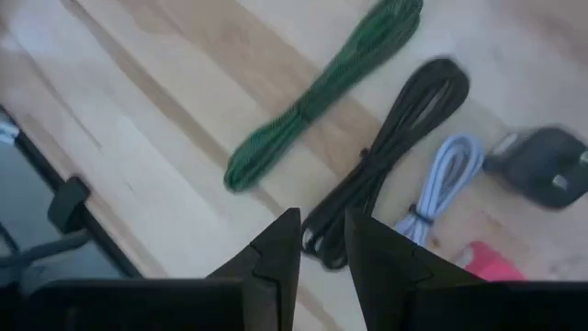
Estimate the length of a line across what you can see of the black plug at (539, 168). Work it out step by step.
Actual size ~ 3.3 cm
Opposite edges: (521, 195), (565, 132)
Size in the image = sqrt((565 - 521)**2 + (195 - 132)**2) = 77 px
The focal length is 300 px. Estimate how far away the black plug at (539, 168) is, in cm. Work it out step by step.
Distance from the camera = focal length * actual size / size in the image = 300 * 3.3 / 77 = 12.9 cm
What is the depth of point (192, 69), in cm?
23.4
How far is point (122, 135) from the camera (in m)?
0.262
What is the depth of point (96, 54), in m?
0.265
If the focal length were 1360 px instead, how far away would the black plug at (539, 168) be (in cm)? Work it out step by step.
Distance from the camera = focal length * actual size / size in the image = 1360 * 3.3 / 77 = 58.3 cm
